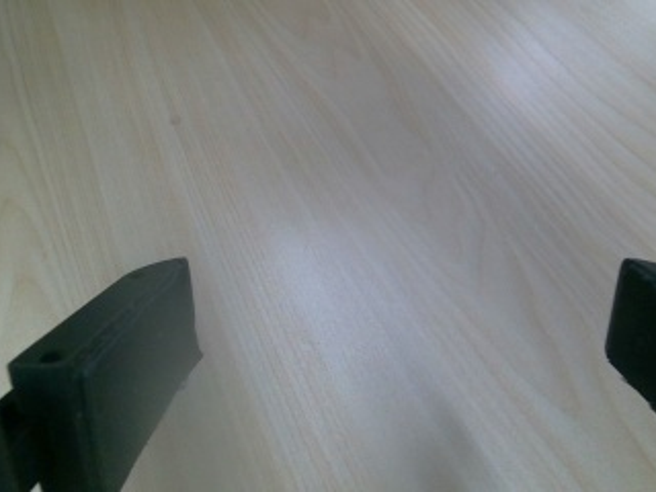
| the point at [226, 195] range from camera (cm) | 20.7 |
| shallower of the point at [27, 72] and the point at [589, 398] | point at [589, 398] |
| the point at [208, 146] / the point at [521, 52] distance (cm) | 19.0 |
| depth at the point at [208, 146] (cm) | 22.2 |
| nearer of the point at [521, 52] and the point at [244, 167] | point at [244, 167] |
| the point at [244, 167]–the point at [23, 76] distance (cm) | 13.8 |
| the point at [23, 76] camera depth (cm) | 24.9 |
